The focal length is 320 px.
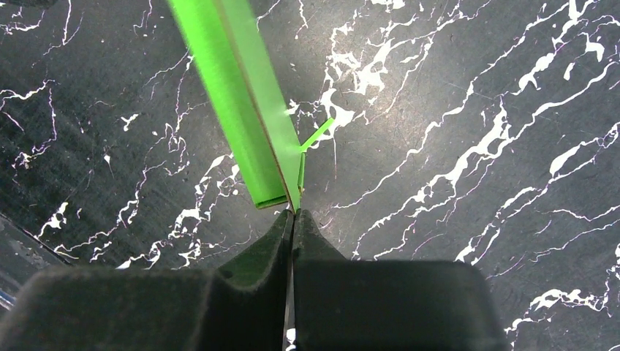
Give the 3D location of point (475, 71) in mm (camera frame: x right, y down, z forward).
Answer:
(115, -75, 219)

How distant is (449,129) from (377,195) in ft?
0.234

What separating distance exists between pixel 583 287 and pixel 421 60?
244 millimetres

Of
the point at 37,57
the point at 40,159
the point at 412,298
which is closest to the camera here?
the point at 412,298

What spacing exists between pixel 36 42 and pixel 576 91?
37.5 centimetres

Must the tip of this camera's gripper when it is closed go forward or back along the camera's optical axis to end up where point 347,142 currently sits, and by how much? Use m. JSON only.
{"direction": "forward", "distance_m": 0.084}

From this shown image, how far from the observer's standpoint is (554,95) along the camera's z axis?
0.734 ft

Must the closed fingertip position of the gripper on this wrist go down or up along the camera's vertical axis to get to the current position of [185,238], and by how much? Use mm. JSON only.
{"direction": "down", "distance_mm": 31}

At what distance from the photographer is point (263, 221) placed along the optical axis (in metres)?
0.252

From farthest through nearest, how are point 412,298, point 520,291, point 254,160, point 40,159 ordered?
point 520,291 > point 40,159 > point 254,160 > point 412,298

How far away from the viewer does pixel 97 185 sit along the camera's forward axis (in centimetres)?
24.2

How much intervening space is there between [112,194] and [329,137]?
0.173 meters

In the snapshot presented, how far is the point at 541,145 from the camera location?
234 millimetres

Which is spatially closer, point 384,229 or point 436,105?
point 436,105

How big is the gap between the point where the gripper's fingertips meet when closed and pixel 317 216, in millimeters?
103

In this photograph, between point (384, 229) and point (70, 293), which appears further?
point (384, 229)

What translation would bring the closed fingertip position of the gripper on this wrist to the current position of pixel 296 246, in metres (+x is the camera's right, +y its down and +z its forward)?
(0.004, 0.003, -0.055)

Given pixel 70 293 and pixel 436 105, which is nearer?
pixel 70 293

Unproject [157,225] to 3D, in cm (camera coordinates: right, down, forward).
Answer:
(-12.2, 3.7, 25.2)

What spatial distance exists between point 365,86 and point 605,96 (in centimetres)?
17.2

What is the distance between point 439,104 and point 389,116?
0.118ft

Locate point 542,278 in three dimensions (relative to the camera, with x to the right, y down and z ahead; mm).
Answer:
(198, 85, 268)

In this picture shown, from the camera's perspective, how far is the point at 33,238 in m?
0.255

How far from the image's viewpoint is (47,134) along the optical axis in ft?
0.755

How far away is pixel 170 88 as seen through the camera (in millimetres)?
222

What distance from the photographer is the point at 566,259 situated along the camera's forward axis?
10.36 inches

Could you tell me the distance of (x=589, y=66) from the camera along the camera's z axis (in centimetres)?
21.8
